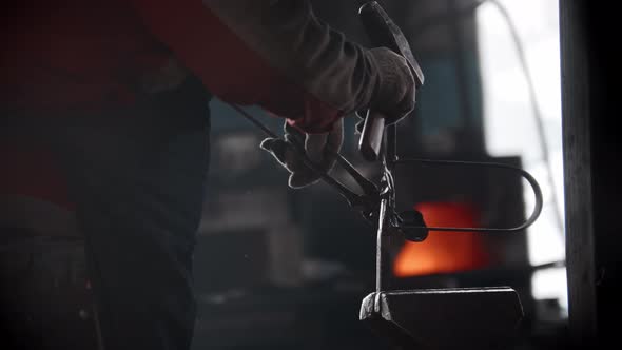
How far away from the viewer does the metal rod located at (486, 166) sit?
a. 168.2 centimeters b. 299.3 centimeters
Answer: a. 168.2 centimeters
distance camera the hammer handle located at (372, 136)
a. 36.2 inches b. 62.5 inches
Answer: b. 62.5 inches
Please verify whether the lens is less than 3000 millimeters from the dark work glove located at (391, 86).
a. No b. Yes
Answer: b. Yes
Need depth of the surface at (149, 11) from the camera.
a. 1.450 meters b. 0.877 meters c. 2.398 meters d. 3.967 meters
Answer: a. 1.450 meters
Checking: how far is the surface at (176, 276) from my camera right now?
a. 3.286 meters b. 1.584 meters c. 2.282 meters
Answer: b. 1.584 meters
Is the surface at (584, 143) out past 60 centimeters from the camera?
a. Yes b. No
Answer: a. Yes
